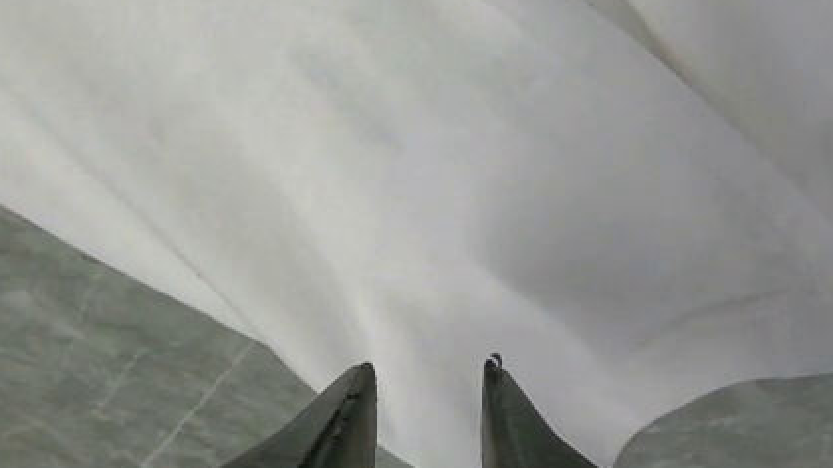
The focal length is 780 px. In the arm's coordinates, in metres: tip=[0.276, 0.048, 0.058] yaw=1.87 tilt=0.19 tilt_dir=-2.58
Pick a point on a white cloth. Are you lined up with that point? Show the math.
White cloth: pixel (603, 102)
Going straight down, the gripper lands at: (443, 236)
Gap right in the picture ≈ 0.034 m
Gap up in the picture ≈ 0.036 m
Picture right, in the arm's axes = (cos(yaw), sin(yaw)) = (cos(1.87), sin(1.87)) = (-0.295, 0.956)
Picture up, in the arm's axes = (-sin(yaw), cos(yaw)) = (-0.956, -0.295)
Move = gap right * picture right + gap up * picture up = 0.034 * (-0.295, 0.956) + 0.036 * (-0.956, -0.295) = (-0.044, 0.022) m
New position = tip + move = (0.276, 0.048) + (-0.044, 0.022) = (0.232, 0.070) m
Length of the move = sqrt((-0.044)^2 + 0.022^2) = 0.049 m
Lined up (within 0.02 m)? 0.049 >= 0.02, so no
